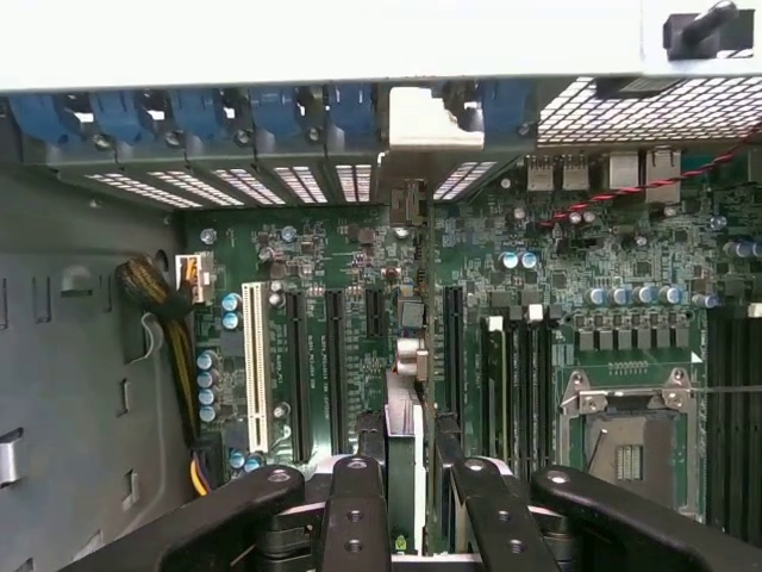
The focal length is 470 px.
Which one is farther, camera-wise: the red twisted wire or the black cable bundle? The red twisted wire.
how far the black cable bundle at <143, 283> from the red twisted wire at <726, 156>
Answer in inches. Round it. 11 inches.
